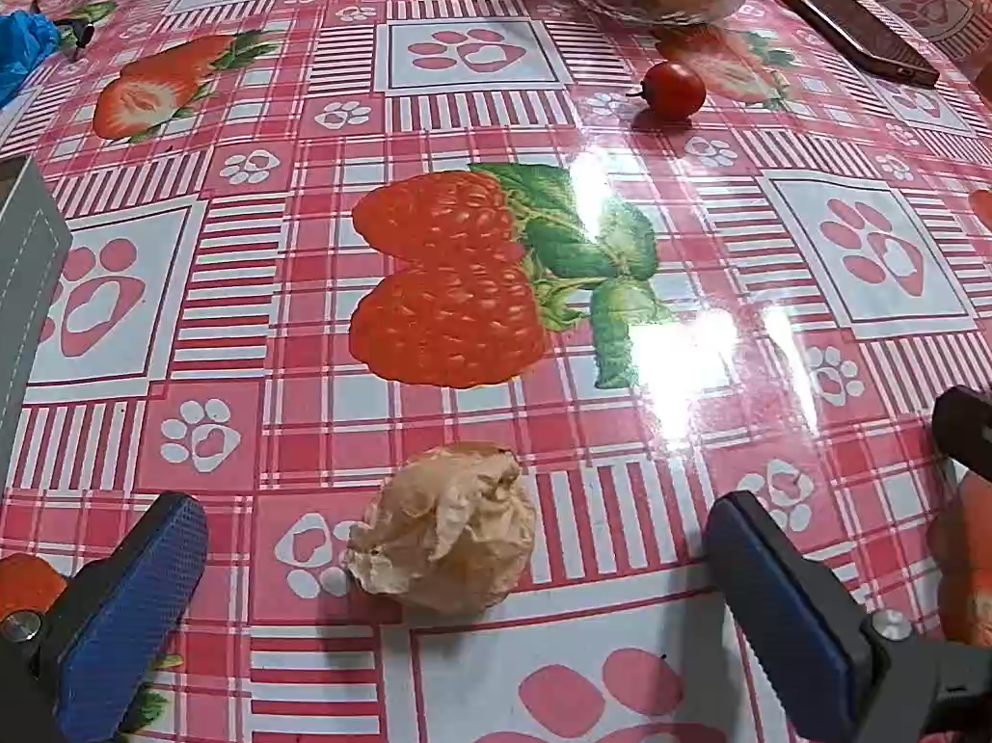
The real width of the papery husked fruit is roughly 0.027 meters.
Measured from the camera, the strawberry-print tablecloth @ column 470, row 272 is 0.150 meters away.
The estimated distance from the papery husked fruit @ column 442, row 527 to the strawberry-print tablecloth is 0.080 meters.
